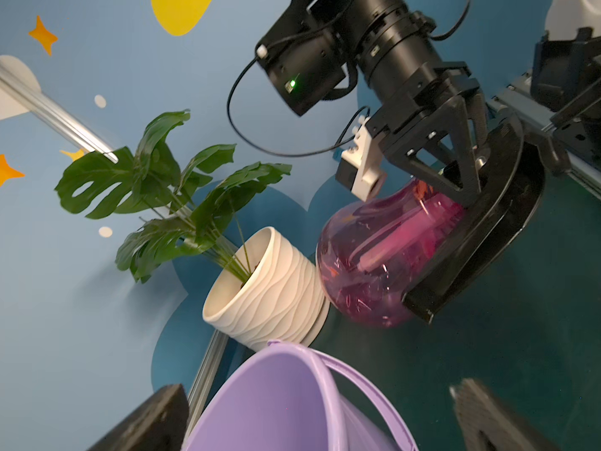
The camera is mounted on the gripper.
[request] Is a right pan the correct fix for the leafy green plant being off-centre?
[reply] No
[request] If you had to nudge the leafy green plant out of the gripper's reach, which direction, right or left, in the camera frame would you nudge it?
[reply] Left
